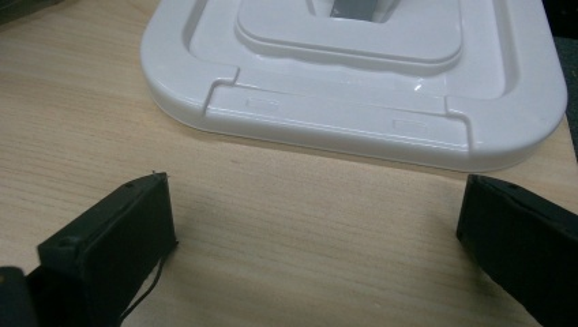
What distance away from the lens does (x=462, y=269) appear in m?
0.091

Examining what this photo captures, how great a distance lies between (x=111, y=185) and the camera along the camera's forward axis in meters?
0.104

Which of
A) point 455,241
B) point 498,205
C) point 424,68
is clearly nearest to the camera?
point 498,205

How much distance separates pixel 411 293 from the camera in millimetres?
88

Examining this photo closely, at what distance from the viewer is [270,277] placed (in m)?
0.090

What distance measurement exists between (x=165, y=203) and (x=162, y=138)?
0.043 metres

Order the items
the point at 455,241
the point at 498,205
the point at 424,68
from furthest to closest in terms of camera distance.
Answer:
1. the point at 424,68
2. the point at 455,241
3. the point at 498,205

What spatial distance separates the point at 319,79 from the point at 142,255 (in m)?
0.086

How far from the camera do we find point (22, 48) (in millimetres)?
136

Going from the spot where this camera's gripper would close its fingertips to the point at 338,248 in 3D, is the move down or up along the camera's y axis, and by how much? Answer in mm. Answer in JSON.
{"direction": "down", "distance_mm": 21}

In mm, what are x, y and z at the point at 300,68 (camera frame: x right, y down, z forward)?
(5, -39, 122)

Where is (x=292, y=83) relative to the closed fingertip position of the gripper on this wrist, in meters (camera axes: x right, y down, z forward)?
(-0.007, -0.037, 0.001)

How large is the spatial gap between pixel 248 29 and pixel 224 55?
0.015 m

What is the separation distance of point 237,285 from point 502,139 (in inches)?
3.87

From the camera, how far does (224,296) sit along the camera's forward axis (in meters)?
0.088

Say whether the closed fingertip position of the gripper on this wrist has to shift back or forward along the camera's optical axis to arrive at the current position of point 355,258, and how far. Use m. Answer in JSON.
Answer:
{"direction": "back", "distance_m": 0.019}

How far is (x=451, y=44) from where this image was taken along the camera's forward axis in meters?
0.121

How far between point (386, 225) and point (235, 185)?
5.3 cm

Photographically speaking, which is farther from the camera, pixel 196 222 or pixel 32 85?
pixel 32 85

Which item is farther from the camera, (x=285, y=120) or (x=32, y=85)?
(x=32, y=85)

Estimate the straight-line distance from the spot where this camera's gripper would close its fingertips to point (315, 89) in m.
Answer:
0.035

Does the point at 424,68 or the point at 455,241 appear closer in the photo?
the point at 455,241

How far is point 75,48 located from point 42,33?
0.85 inches

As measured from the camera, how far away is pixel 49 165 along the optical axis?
108 millimetres

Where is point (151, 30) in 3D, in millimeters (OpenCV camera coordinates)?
(-56, -55, 122)

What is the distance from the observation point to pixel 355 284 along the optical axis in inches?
3.51

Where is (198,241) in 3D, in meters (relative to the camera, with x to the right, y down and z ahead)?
(-0.029, 0.025, 0.095)
